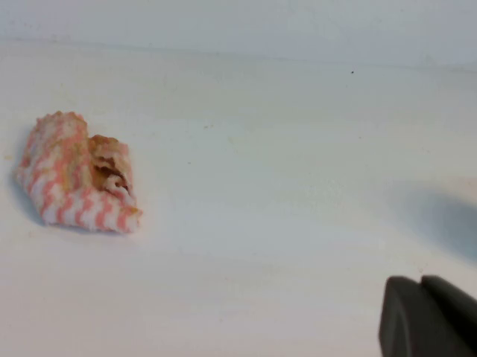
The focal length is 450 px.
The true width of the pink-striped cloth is 3.7 in.
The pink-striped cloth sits 13.0 in from the camera.
